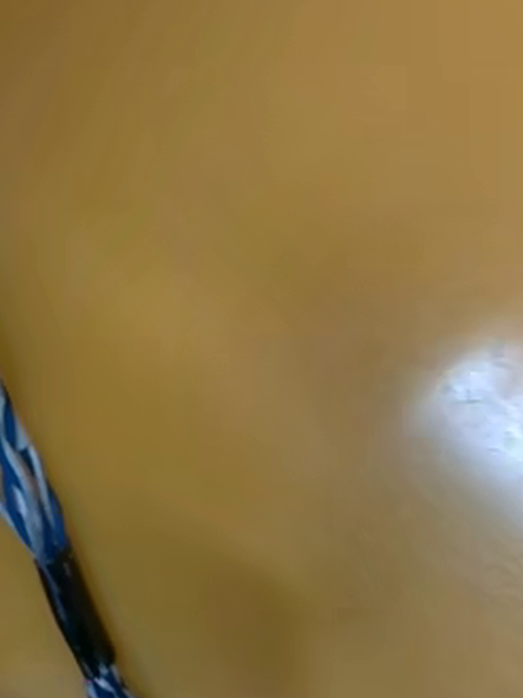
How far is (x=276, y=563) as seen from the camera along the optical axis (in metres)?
0.116

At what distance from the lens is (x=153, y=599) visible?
11.4cm

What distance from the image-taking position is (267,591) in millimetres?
117

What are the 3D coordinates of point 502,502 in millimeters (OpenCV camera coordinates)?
(33, 21, 120)

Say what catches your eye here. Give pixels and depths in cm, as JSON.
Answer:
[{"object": "yellow bin", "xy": [337, 41], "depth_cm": 10.0}]

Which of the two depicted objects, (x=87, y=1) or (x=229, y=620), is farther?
(x=229, y=620)

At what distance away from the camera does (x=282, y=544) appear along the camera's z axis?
11.5 centimetres

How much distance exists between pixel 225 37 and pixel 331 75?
0.013m

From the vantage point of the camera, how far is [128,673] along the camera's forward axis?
4.55 inches

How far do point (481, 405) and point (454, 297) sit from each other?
1.5 centimetres

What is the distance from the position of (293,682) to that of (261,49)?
8.6cm

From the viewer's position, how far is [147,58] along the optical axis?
96 millimetres

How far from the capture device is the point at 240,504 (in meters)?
0.113

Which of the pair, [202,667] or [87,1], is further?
[202,667]

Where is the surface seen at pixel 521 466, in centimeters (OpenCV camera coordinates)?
(3.5, 1.6, 11.9)

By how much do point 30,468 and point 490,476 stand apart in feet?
0.203

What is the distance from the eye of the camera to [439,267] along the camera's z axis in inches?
4.31
